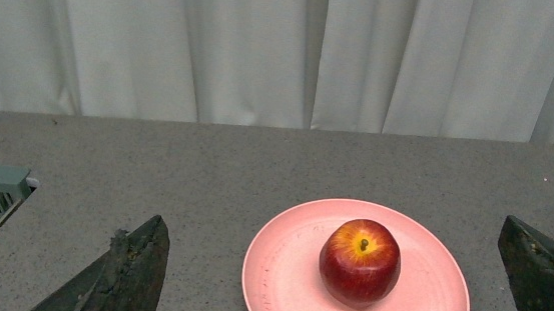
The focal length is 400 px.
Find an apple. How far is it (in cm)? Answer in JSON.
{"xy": [360, 257], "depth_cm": 37.1}
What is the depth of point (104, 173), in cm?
57.8
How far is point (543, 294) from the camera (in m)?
0.082
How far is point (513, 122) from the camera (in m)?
0.696
